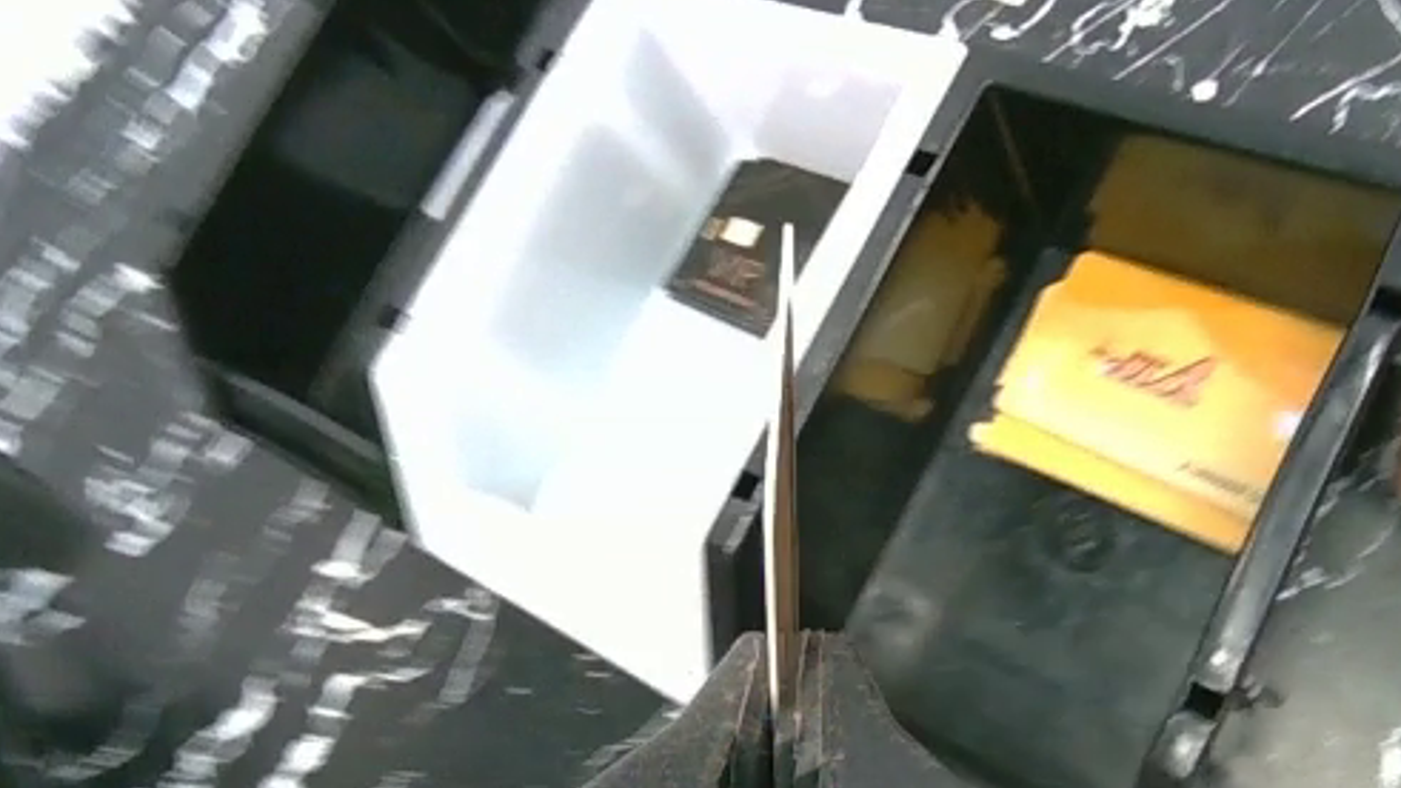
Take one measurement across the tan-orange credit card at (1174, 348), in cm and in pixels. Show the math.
Actual size ≈ 5.5 cm
Edge pixels: (1122, 463), (1203, 286)
Size in pixels = √((1203 - 1122)² + (463 - 286)²) = 195 px
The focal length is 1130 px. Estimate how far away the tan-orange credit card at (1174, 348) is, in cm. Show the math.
Distance from the camera = focal length · actual size / size in pixels = 1130 · 5.5 / 195 = 31.9 cm
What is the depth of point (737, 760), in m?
0.097
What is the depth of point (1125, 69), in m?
0.349
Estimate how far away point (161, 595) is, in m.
0.433
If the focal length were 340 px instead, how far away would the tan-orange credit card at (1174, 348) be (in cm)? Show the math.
Distance from the camera = focal length · actual size / size in pixels = 340 · 5.5 / 195 = 9.6 cm
